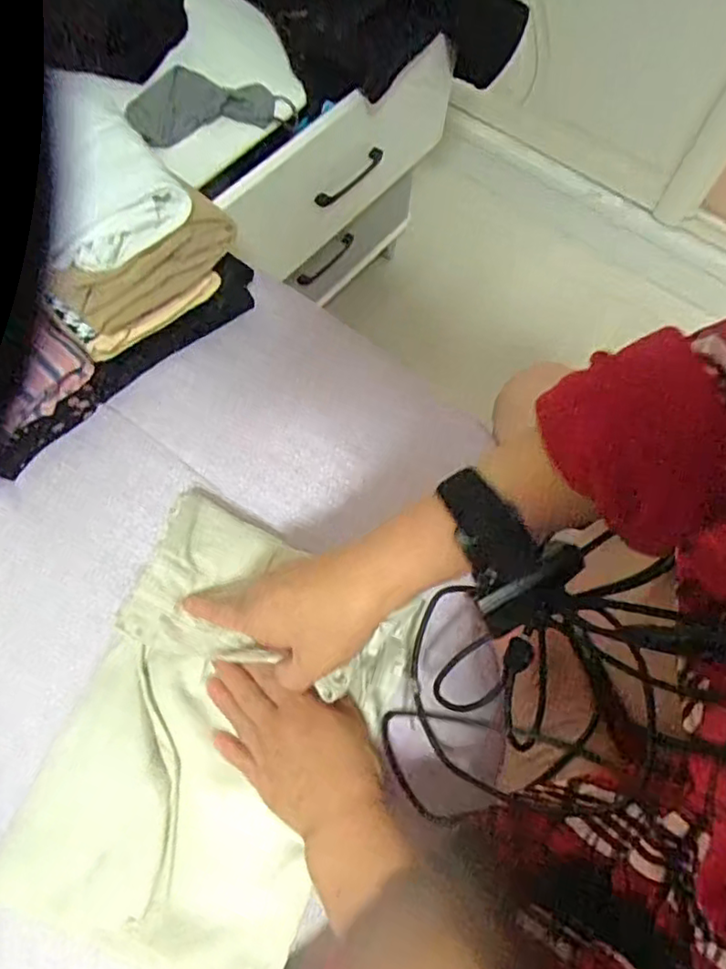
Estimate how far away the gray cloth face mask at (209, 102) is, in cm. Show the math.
Endpoints: (130, 126), (284, 96)
Actual size ≈ 17.3 cm
Apparent size = √((284 − 130)² + (126 − 96)²) = 157 px
Focal length ≈ 640 px
Distance = focal length × actual size / apparent size = 640 × 17.3 / 157 = 70.5 cm
